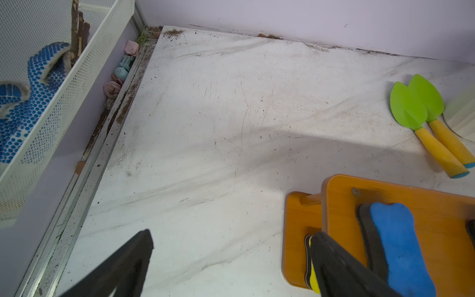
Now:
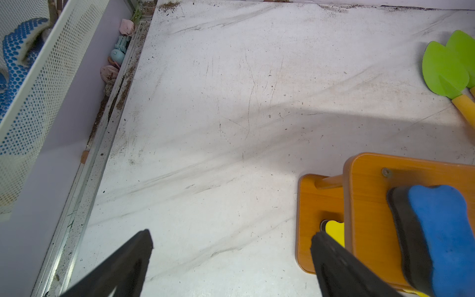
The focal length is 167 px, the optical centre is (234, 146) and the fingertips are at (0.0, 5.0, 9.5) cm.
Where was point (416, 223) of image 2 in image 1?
[376, 234]
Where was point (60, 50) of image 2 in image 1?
[81, 73]
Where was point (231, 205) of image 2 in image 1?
[223, 219]
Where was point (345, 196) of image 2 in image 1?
[323, 210]
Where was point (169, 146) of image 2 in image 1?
[166, 160]
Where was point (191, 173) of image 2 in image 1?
[186, 187]
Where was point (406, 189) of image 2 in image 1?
[369, 205]
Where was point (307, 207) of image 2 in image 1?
[293, 222]
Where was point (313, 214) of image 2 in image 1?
[298, 229]
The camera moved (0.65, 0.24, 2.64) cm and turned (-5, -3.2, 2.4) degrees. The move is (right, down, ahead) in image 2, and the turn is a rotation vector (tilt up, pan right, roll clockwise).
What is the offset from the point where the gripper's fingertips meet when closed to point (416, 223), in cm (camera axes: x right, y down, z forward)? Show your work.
Same point in image 1: (376, 234)
Lens distortion: small
With the camera's turn undone = (376, 234) rotated by (5, 3.2, -2.4) degrees = (390, 214)
Parallax in x = 390 − 416 = -26 px
Pixels from centre = 390 − 234 = 156 px
Depth = (focal length × move right − pixels from centre × move ahead) ÷ parallax = (167 × 0.65 − 156 × 2.64) ÷ (-26) = (108.55 − 411.84) ÷ (-26) = -303.29 ÷ (-26) = 11.7 cm
Right of the camera ≈ 12.9 cm
Down from the camera ≈ 5.1 cm
Offset = (right, down, depth) − fingertips = (12.9, 5.1, 11.7) − (0.0, 5.0, 9.5) = (12.9, 0.1, 2.2) cm
Between the fingers? no
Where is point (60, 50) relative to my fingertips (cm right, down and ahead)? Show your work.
Same point in image 1: (81, 73)
Lens distortion: small
With the camera's turn undone = (81, 73) rotated by (5, 3.2, -2.4) degrees = (89, 65)
Parallax in x = 89 − 60 = 29 px
Pixels from centre = 89 − 234 = -145 px
Depth = (focal length × move right − pixels from centre × move ahead) ÷ parallax = (167 × 0.65 − (-145) × 2.64) ÷ 29 = (108.55 − (-382.8)) ÷ 29 = 491.35 ÷ 29 = 16.9 cm
Right of the camera ≈ -17.7 cm
Down from the camera ≈ -9.1 cm
Offset = (right, down, depth) − fingertips = (-17.7, -9.1, 16.9) − (0.0, 5.0, 9.5) = (-17.7, -14.1, 7.4) cm
Between the fingers? no
